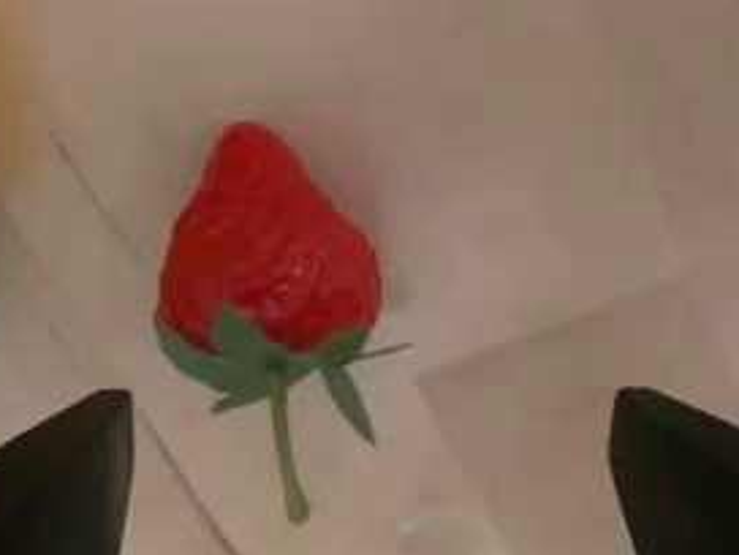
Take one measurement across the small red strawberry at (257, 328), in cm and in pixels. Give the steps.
Real size ≈ 3.0 cm
Endpoints: (193, 378), (369, 245)
Apparent size = sqrt((369 - 193)^2 + (378 - 245)^2) = 221 px
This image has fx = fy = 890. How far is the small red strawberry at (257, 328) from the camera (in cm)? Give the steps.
Depth = focal length * real size / apparent size = 890 * 3.0 / 221 = 12.1 cm
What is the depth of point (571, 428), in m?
0.15
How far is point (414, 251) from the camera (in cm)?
14.1
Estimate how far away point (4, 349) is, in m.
0.16
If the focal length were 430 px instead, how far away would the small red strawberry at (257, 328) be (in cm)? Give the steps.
Depth = focal length * real size / apparent size = 430 * 3.0 / 221 = 5.8 cm
